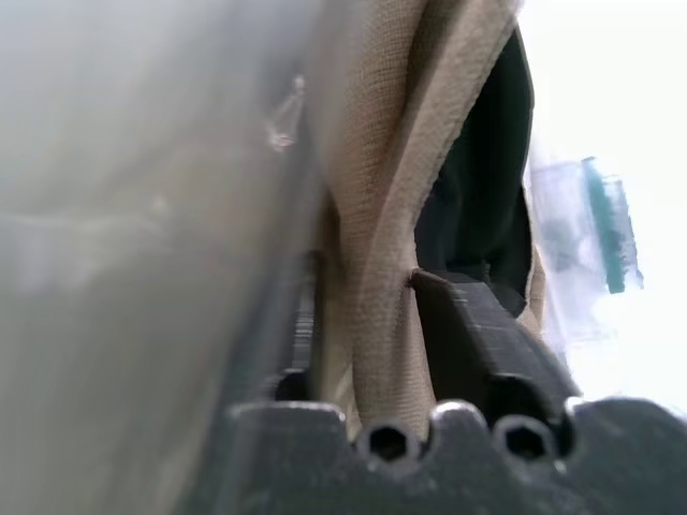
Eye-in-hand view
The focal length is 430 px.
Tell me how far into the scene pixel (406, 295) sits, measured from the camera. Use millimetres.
About 84mm.

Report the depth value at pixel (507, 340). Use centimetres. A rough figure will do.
About 7cm.

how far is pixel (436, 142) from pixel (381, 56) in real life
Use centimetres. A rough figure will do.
About 2cm.

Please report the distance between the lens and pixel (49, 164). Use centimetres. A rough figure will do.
About 8cm.

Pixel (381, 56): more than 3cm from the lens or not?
Yep.

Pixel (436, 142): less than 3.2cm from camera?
Nope.

